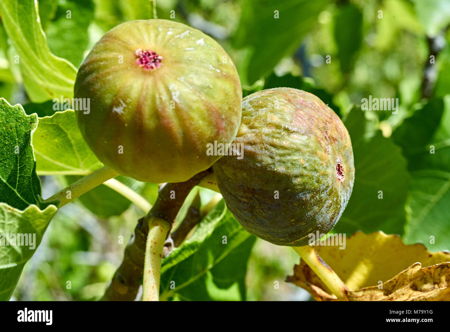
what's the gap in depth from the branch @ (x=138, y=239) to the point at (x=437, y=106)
3.3 in
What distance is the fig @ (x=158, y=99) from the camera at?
7.1 in
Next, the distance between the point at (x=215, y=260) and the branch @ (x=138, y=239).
2.2 in
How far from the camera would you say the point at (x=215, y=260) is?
11.2 in
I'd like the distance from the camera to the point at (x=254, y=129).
8.2 in
